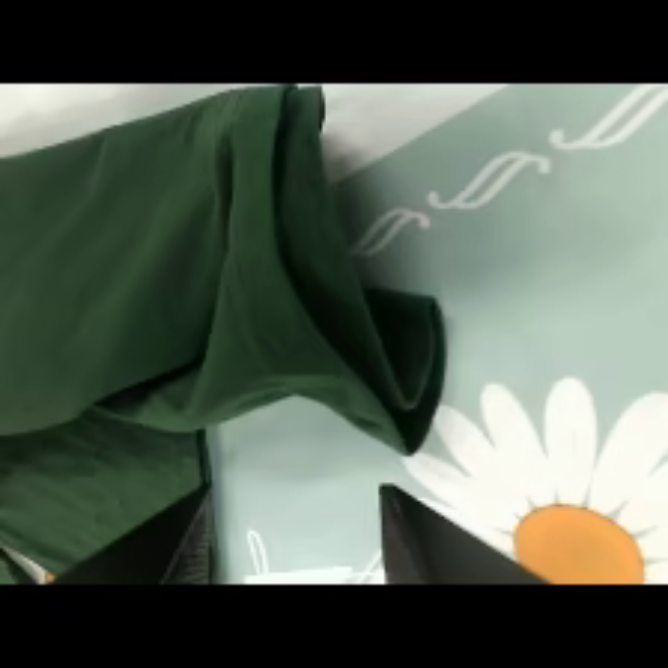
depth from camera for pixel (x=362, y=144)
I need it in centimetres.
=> 20.0 centimetres
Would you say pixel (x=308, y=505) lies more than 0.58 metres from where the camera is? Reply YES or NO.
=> NO
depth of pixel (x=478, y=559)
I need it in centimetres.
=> 14.1 centimetres
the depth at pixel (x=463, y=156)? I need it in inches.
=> 7.3 inches
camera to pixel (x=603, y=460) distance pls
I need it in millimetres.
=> 195 millimetres
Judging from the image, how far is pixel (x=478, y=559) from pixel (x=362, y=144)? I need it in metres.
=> 0.121 metres
